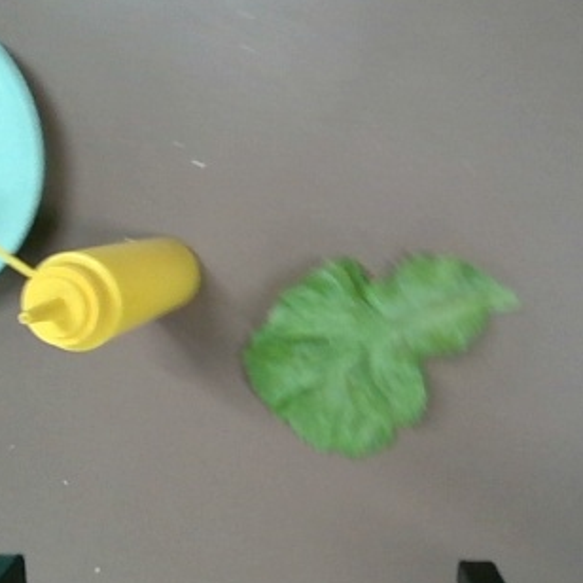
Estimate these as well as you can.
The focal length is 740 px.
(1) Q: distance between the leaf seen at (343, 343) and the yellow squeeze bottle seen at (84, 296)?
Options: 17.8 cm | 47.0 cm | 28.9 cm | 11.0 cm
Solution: 17.8 cm
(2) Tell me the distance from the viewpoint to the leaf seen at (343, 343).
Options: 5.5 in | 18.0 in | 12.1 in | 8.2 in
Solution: 18.0 in
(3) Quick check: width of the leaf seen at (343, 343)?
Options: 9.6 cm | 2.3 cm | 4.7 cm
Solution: 9.6 cm
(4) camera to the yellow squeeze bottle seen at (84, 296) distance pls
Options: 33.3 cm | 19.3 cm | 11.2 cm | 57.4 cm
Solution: 33.3 cm
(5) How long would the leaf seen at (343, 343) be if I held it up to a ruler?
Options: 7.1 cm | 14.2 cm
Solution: 14.2 cm
